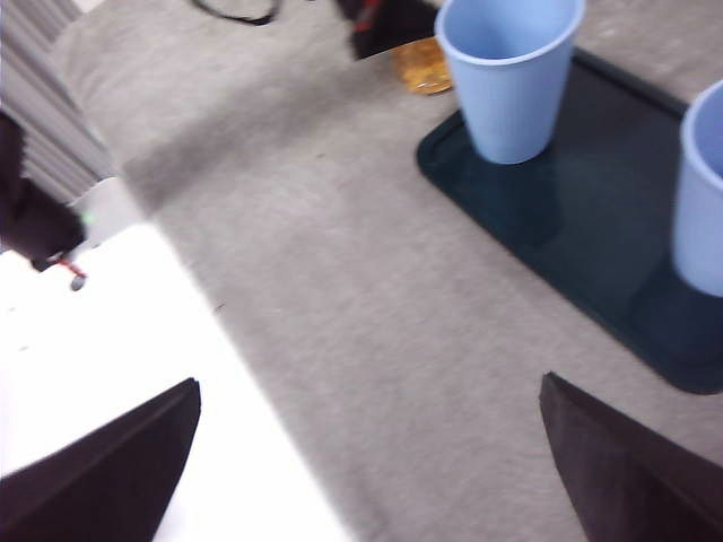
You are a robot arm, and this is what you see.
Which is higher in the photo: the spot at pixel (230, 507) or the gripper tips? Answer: the gripper tips
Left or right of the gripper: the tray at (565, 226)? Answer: right
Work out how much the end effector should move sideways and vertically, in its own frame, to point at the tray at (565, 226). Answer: 13.3 cm right; 2.7 cm down
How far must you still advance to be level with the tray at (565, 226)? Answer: 23.2 cm
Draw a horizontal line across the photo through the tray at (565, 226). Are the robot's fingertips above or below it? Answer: below
